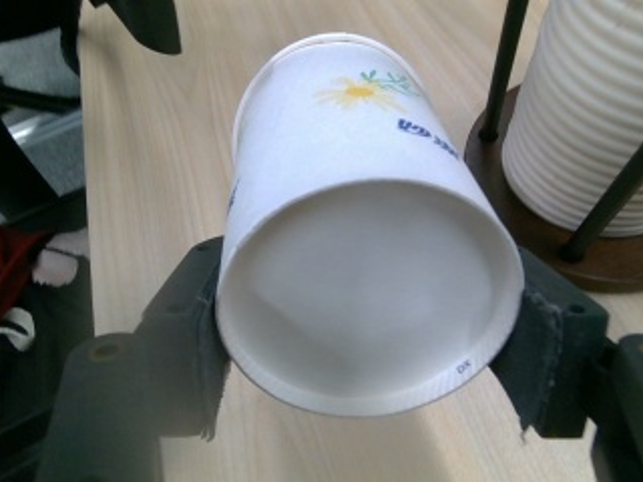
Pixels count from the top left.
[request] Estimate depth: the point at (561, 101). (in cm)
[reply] Maybe 13.6 cm.
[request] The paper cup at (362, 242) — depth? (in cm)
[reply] 6.2 cm from the camera.
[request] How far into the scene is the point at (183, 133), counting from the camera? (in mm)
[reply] About 252 mm from the camera.
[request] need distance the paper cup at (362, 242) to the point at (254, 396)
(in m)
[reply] It's about 0.137 m.
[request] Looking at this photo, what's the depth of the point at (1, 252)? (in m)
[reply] Roughly 0.296 m.
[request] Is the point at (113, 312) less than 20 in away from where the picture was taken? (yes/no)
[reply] yes
